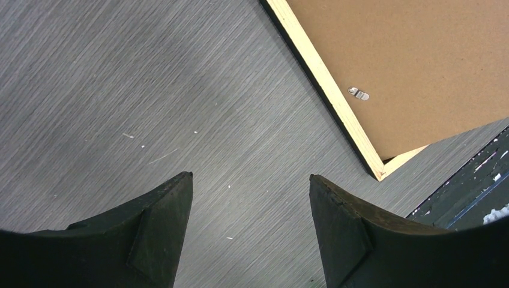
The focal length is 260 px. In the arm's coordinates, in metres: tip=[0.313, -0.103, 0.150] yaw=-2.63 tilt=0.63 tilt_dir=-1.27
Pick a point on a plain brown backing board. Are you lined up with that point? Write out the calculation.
Plain brown backing board: pixel (418, 51)
Where the gripper would land if lowered straight down: (233, 130)
Gap right in the image: about 0.162 m
Gap up in the image: about 0.078 m
Image right, in the arm's axes = (cos(yaw), sin(yaw)) = (cos(-2.63), sin(-2.63)) = (-0.872, -0.490)
Image up, in the arm's axes = (-sin(yaw), cos(yaw)) = (0.490, -0.872)
Move = gap right * image right + gap up * image up = 0.162 * (-0.872, -0.490) + 0.078 * (0.490, -0.872) = (-0.103, -0.147) m
New position = tip + move = (0.313, -0.103) + (-0.103, -0.147) = (0.210, -0.250) m
Distance to move = sqrt((-0.103)^2 + (-0.147)^2) = 0.179 m
Lined up (within 0.02 m)? 0.179 >= 0.02, so no
